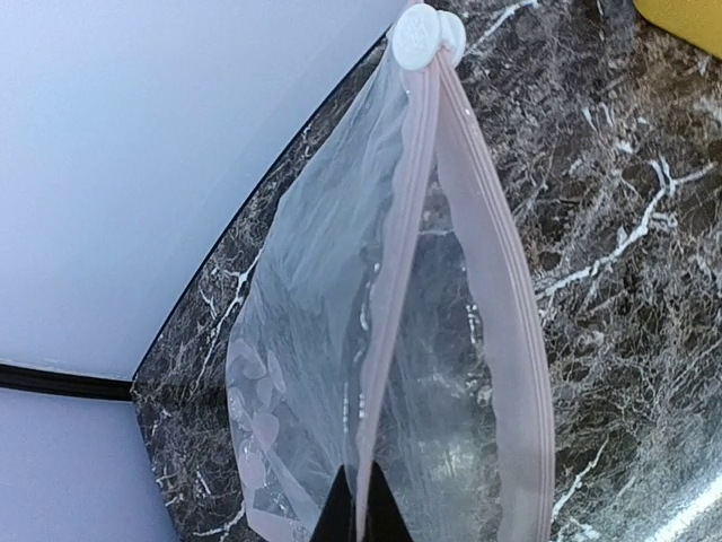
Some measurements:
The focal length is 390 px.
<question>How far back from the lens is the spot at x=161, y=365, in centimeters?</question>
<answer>approx. 54.4 centimeters</answer>
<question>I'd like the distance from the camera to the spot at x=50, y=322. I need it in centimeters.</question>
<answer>approx. 46.9 centimeters</answer>
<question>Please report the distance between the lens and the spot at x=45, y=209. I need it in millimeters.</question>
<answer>approx. 373 millimeters</answer>
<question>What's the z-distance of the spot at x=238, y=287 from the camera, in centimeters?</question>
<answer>approx. 46.7 centimeters</answer>
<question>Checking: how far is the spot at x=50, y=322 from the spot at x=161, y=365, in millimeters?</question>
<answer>approx. 197 millimeters</answer>
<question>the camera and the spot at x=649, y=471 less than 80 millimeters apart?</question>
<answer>no</answer>
